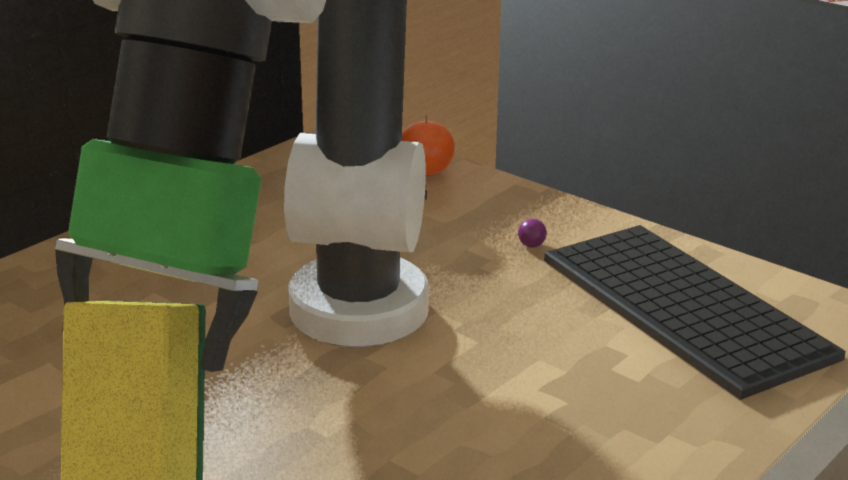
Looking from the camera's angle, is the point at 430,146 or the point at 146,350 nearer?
the point at 146,350

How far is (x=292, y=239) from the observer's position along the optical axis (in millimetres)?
1228

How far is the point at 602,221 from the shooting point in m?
1.479

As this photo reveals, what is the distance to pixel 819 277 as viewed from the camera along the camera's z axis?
1.779 m

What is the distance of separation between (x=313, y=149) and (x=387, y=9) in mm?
148

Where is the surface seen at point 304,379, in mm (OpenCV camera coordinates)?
(-109, 127, 1189)

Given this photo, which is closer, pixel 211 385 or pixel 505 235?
pixel 211 385

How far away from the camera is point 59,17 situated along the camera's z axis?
1.464 m

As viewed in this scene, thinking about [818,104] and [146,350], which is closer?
[146,350]

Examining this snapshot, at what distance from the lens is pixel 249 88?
2.289ft

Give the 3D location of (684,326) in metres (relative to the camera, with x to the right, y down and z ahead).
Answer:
(0.249, 0.083, 1.245)

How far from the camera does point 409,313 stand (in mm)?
1242

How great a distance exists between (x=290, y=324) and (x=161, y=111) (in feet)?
2.052

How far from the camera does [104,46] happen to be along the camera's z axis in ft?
5.001

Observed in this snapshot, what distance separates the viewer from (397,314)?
1.232 metres

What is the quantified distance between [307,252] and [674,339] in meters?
0.412

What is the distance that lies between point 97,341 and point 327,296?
0.561 meters
